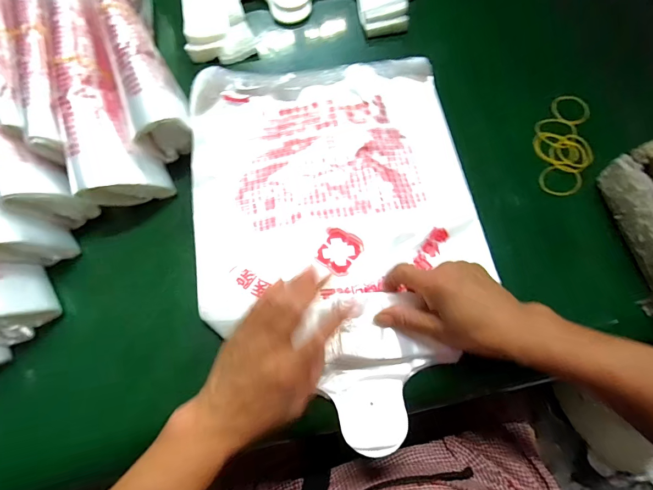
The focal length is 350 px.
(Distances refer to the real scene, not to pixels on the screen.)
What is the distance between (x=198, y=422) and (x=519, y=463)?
0.363 metres

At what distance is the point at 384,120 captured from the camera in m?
0.422

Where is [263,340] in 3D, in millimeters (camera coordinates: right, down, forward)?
(-50, 75, 277)

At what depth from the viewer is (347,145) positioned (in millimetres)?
409

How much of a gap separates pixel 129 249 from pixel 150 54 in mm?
220

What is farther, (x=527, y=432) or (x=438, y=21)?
(x=438, y=21)

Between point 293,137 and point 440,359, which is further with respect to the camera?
point 293,137

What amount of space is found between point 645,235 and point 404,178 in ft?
0.783

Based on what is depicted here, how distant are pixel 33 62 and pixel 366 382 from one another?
47.3 cm

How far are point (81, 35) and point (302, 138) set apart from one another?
0.871ft

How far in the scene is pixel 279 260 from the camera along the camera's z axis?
14.39 inches

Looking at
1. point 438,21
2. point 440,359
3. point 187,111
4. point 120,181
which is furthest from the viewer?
point 438,21

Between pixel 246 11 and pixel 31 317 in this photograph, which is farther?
pixel 246 11

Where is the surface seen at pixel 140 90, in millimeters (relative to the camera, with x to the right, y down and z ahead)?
(-196, -163, 374)

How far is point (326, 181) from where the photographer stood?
1.306 ft

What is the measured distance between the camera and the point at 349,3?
0.505m

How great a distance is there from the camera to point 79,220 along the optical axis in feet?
1.272

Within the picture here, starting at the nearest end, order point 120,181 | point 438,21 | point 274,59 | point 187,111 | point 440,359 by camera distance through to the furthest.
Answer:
point 440,359 → point 120,181 → point 187,111 → point 274,59 → point 438,21

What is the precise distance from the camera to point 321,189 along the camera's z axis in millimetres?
395

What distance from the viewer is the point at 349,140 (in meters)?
0.410

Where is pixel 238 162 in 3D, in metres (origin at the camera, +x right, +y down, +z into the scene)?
(-0.101, -0.095, 0.406)

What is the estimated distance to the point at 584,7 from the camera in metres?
0.558

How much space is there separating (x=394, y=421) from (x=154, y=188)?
13.13 inches
